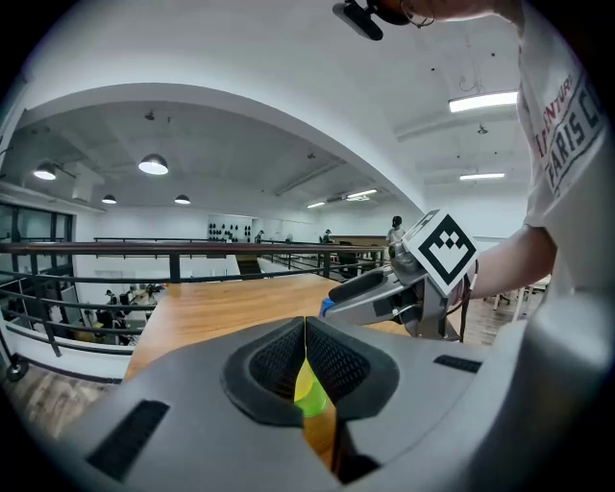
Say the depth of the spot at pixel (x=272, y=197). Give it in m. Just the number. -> 5.910
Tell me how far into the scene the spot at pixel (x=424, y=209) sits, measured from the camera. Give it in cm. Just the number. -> 372.7
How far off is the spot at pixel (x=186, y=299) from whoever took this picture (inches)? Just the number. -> 19.2
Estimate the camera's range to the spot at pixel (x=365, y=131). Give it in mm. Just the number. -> 1773
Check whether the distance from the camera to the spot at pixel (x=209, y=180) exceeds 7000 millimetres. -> nope
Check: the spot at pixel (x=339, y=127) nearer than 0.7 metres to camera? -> nope
